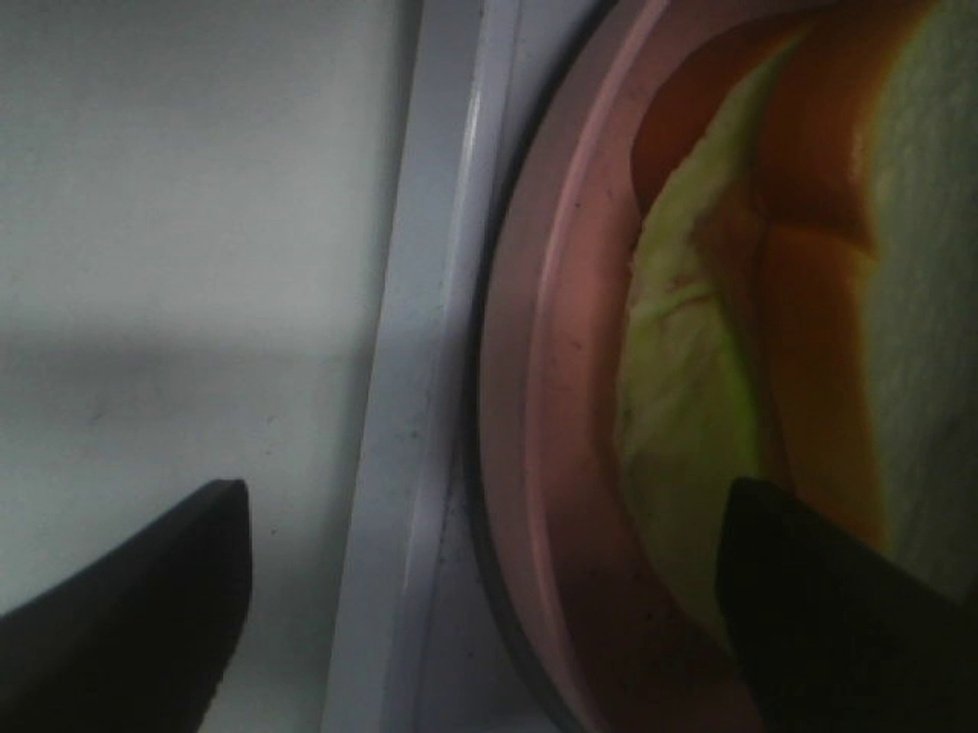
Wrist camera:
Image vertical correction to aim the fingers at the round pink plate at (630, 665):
down
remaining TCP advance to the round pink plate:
31 millimeters
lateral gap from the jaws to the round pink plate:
right 32 millimeters
